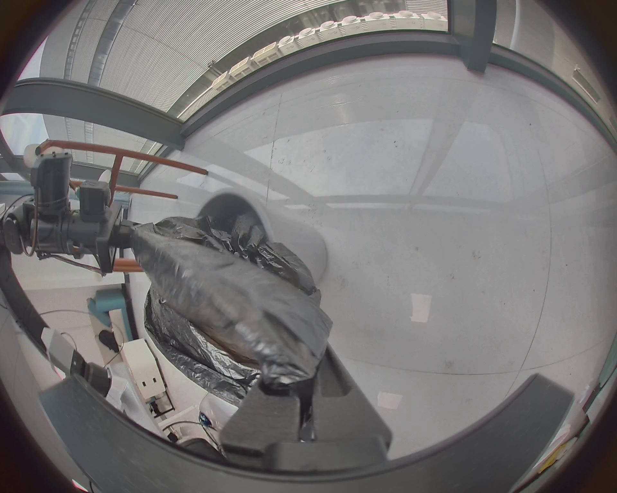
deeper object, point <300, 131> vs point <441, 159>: point <300, 131>
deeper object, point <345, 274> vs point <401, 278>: point <345, 274>
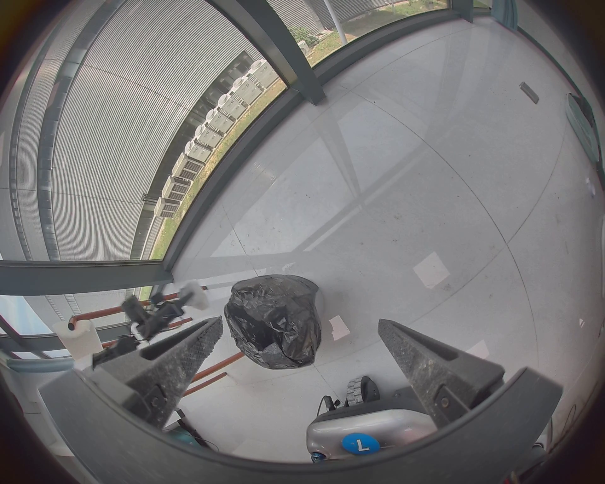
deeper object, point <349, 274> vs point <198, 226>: point <198, 226>
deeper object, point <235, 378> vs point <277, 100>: point <235, 378>
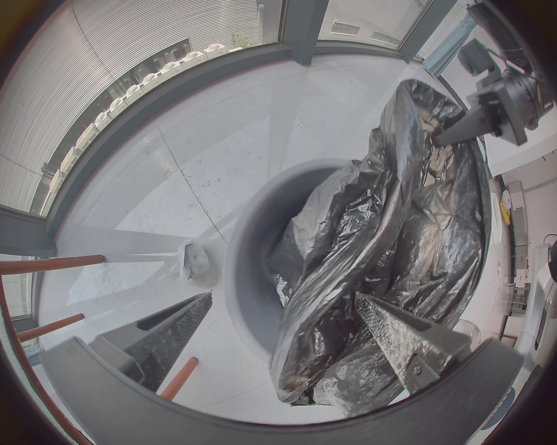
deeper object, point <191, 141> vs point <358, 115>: point <358, 115>
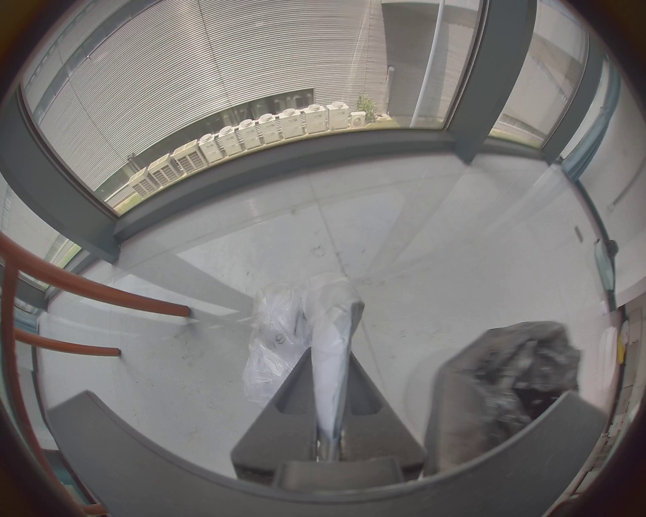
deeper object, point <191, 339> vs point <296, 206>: point <296, 206>
